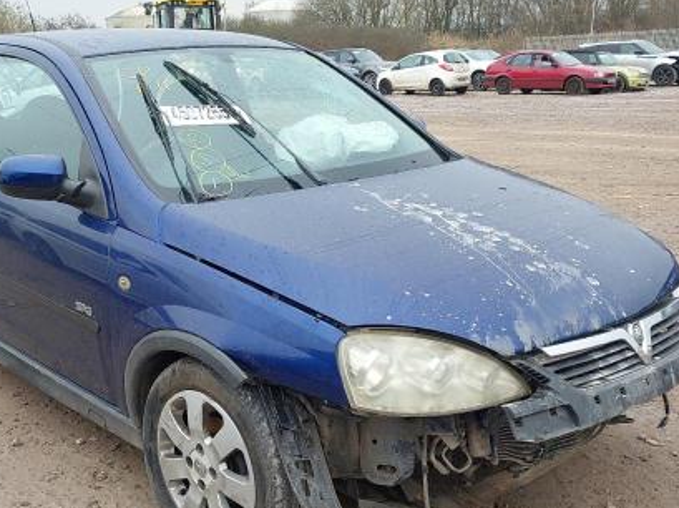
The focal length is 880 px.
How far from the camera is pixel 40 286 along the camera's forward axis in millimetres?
3467

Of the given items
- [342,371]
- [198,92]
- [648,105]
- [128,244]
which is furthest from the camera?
[648,105]

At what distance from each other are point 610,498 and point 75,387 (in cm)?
215

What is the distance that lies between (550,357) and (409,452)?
0.49 metres

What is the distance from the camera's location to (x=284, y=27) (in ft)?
208

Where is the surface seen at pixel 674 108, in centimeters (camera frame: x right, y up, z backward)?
(734, 317, -2034)

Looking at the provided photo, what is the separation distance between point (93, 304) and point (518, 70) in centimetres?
2709

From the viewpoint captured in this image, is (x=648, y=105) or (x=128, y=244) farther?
(x=648, y=105)

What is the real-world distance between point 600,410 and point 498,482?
38 cm

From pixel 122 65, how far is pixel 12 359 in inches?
55.6

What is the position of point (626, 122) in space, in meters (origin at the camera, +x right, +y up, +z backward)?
(5.52, 2.53, -17.78)

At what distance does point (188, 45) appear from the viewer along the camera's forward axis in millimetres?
3878

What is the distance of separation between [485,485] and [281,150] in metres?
1.50

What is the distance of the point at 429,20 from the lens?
74.8 meters

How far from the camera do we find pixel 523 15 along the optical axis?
242 feet

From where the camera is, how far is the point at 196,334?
275cm

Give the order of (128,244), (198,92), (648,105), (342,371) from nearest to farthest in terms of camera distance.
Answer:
(342,371) → (128,244) → (198,92) → (648,105)

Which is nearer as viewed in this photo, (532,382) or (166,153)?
(532,382)

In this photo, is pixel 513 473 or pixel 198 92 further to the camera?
pixel 198 92

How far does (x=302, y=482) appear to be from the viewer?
2612 mm

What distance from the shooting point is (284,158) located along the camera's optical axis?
3419 millimetres

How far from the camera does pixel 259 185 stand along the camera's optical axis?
323 centimetres

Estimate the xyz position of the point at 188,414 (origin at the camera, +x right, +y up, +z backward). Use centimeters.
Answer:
(-50, -54, -290)
